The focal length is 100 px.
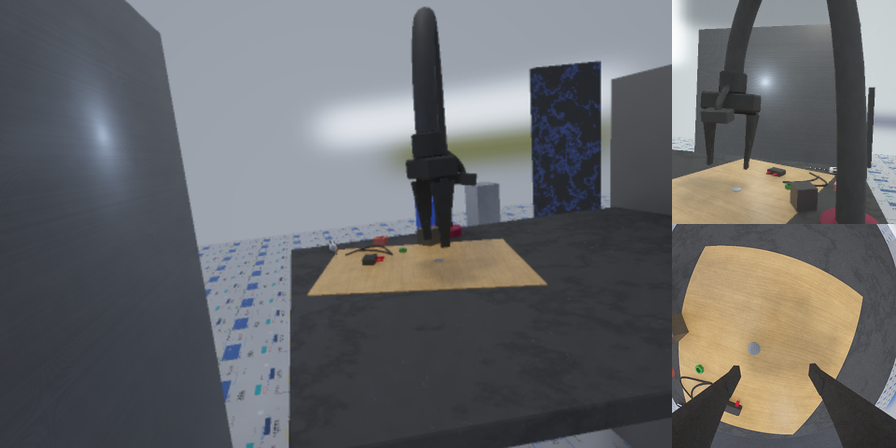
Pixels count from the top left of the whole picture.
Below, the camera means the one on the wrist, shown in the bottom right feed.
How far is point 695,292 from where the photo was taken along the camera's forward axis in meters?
0.121

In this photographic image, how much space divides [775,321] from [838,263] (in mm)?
165

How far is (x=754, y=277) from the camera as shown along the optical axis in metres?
0.134

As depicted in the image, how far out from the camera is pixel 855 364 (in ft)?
0.624

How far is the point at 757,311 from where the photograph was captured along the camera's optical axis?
144mm

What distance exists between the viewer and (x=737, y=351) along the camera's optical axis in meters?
0.151

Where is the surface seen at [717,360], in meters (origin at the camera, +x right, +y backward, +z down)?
(-0.111, -0.148, 0.042)

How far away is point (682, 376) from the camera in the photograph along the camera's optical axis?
142 millimetres

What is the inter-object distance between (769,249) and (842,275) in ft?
0.448

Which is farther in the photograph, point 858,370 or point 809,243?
point 858,370

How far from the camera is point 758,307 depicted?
143 millimetres

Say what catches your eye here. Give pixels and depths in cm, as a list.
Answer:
- coin (753, 348): 15.1 cm
- block (672, 328): 9.4 cm
- plug (733, 408): 15.4 cm
- nut (698, 369): 14.3 cm

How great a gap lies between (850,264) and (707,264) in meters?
0.271

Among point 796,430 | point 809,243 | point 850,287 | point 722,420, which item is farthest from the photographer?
point 796,430

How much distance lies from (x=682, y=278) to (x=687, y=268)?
2.3cm

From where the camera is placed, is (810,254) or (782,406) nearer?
(810,254)

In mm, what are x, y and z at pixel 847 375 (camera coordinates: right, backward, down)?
(144, -193, 86)

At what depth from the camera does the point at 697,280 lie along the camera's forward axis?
118 mm
